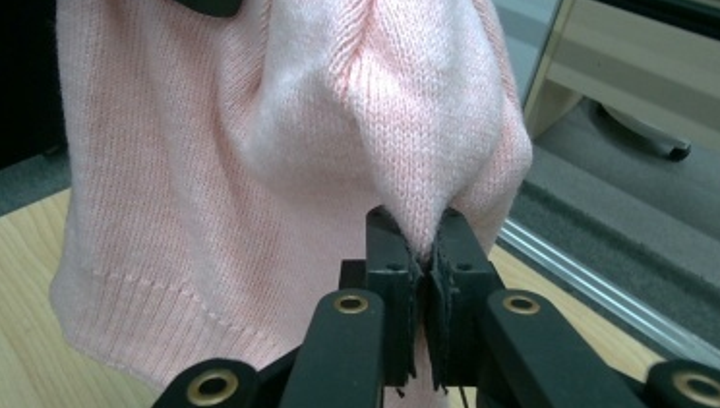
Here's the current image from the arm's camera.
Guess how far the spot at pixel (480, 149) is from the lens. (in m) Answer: 0.098
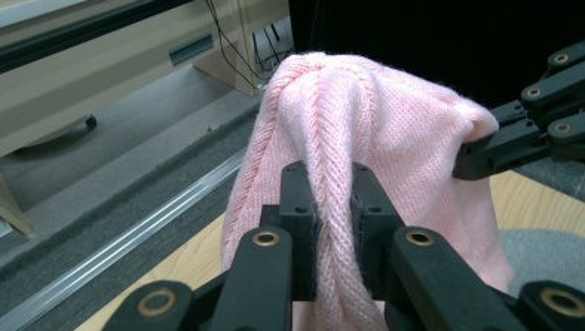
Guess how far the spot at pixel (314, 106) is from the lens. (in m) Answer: 0.108
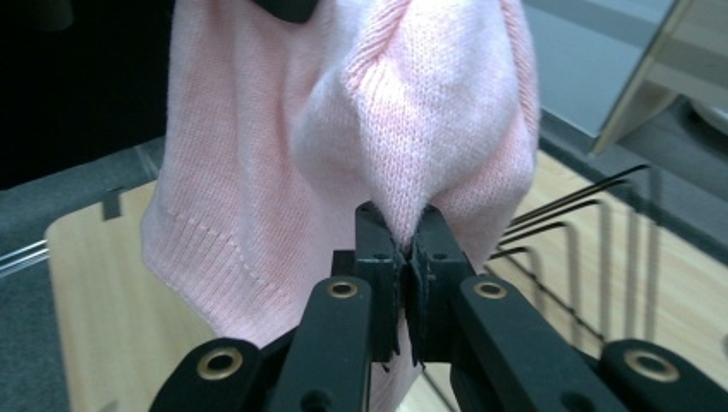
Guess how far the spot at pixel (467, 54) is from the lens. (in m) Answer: 0.092
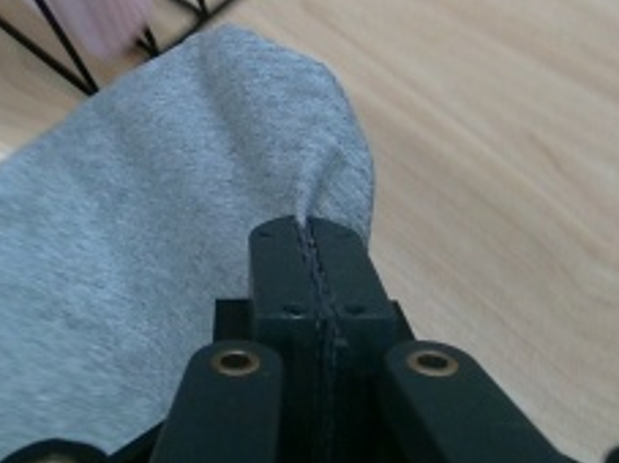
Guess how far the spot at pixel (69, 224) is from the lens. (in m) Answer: 0.203
